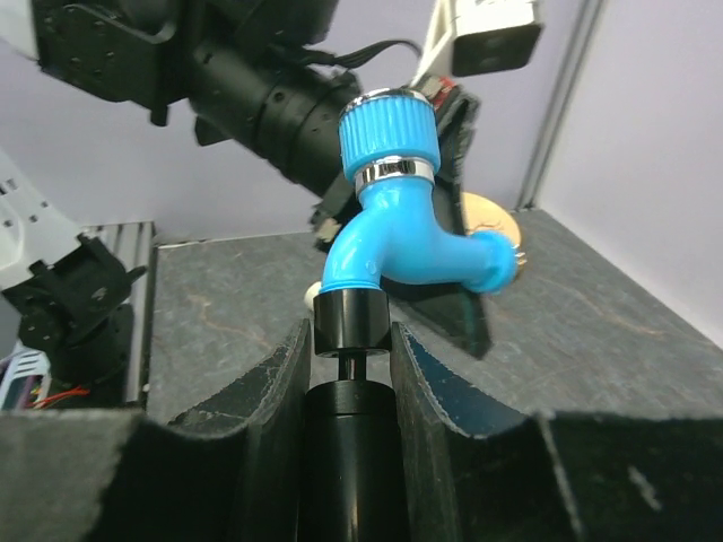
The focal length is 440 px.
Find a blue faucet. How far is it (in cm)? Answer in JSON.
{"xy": [395, 239], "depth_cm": 14.6}
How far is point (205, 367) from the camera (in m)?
0.483
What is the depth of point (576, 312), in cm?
61.4
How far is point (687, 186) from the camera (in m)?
0.622
